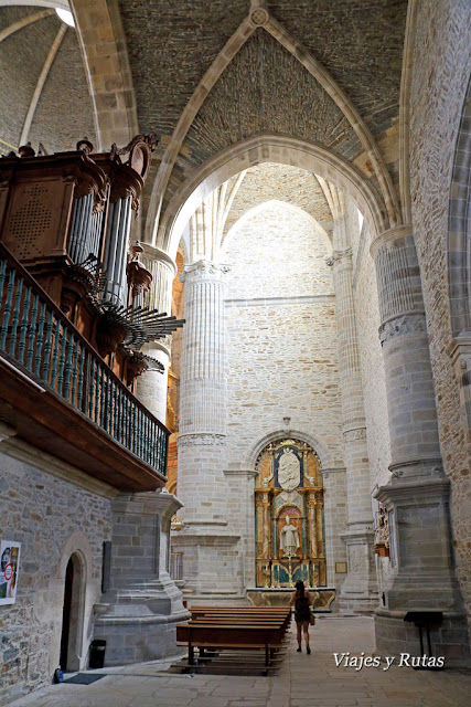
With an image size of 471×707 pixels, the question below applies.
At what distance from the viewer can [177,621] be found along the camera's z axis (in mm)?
9609

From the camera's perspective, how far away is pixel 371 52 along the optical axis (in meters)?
12.4

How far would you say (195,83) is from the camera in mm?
13141

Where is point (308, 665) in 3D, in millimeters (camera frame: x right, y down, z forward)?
(1003, 4291, 8289)

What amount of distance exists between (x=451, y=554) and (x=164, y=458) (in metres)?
4.81

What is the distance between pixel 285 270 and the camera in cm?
2181

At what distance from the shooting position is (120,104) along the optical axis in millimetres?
13070

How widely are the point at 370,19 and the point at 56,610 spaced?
39.2ft

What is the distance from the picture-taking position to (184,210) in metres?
13.6

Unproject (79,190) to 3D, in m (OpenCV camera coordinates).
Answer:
(-2.27, -2.37, 8.78)

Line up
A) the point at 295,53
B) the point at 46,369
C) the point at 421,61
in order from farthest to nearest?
the point at 295,53 → the point at 421,61 → the point at 46,369

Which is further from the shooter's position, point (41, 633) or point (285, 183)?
point (285, 183)

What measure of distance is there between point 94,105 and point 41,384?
9572 millimetres

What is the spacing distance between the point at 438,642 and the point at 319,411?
1159 cm

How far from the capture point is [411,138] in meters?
11.6

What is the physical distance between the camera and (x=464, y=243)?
873cm

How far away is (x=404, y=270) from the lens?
11258mm

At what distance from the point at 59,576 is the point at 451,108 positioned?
8145 mm

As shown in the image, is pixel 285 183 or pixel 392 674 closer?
pixel 392 674

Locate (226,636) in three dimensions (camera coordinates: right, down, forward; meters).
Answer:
(-0.11, 3.62, 7.70)

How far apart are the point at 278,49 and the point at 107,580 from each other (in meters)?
11.0

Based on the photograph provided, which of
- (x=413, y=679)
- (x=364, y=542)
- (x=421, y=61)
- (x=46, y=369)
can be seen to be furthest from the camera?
(x=364, y=542)

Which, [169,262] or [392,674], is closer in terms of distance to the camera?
[392,674]
